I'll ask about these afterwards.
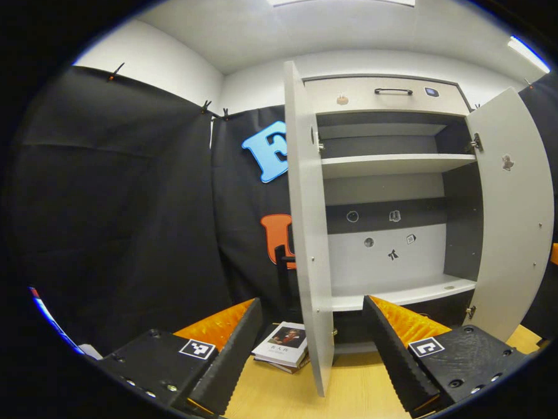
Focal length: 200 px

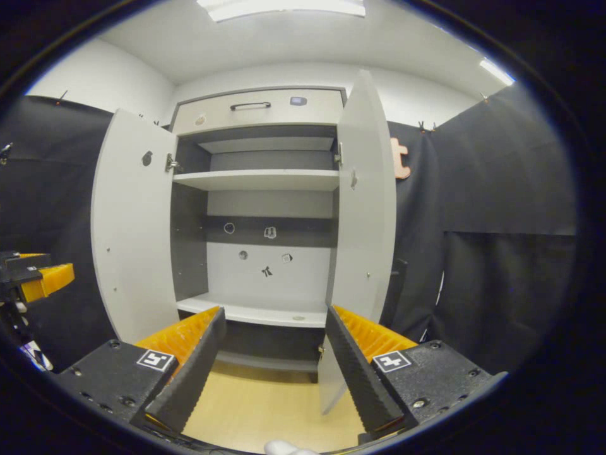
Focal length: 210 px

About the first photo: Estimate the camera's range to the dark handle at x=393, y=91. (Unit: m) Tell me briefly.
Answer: It's about 0.394 m away.
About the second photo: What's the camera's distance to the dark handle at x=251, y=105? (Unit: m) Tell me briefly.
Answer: About 0.254 m from the camera.
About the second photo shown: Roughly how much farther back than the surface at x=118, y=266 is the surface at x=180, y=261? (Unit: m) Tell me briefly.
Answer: Looks like 0.154 m.
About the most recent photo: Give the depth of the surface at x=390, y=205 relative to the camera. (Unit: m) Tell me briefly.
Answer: 0.119 m, roughly.
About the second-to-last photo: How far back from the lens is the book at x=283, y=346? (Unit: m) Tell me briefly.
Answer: Roughly 0.542 m from the viewpoint.
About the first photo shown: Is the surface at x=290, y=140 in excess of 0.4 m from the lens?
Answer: nope
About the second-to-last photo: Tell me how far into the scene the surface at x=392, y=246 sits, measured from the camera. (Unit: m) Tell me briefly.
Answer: Around 0.628 m.
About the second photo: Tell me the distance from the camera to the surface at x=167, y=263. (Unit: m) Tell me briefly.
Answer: I'd say 0.277 m.
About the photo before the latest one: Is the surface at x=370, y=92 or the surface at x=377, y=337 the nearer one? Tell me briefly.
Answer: Looks like the surface at x=377, y=337.
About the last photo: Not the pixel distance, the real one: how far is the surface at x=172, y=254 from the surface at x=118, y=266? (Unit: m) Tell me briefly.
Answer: roughly 0.125 m
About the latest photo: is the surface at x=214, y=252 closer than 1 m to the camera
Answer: yep
